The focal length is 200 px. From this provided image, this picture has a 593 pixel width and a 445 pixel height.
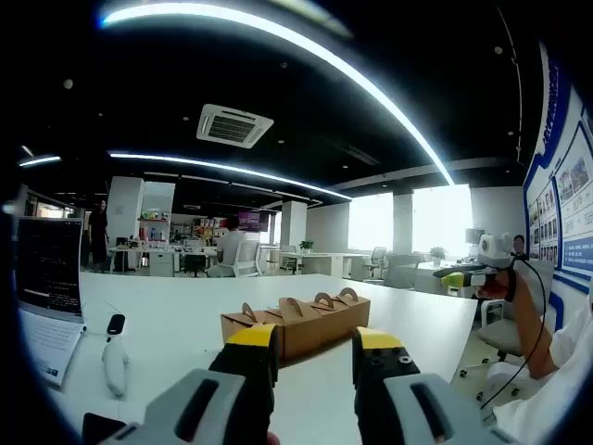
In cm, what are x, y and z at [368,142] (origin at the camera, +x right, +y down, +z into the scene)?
(99.6, -168.1, 299.1)

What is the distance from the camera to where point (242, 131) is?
2.276 meters

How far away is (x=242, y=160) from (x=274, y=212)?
212.5 centimetres

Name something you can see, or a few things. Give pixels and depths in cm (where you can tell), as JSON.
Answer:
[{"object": "open laptop", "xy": [46, 269]}, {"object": "white table", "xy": [185, 315], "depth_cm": 46.3}]

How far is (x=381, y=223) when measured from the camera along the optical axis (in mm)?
5038

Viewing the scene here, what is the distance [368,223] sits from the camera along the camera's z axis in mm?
5302

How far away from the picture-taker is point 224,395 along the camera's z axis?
4.6cm

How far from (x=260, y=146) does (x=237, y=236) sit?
1748 millimetres

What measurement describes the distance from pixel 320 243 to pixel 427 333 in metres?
5.316

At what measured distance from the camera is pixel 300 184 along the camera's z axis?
4783 mm

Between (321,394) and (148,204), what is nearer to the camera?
(321,394)

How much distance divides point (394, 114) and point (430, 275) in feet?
6.714

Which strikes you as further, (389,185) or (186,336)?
(389,185)

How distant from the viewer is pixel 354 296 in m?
0.528

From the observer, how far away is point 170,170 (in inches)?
146.97

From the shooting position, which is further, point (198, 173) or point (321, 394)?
point (198, 173)

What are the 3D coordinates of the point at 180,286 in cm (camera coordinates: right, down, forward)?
(-60.0, 21.9, 73.1)

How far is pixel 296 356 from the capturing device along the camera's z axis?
353mm
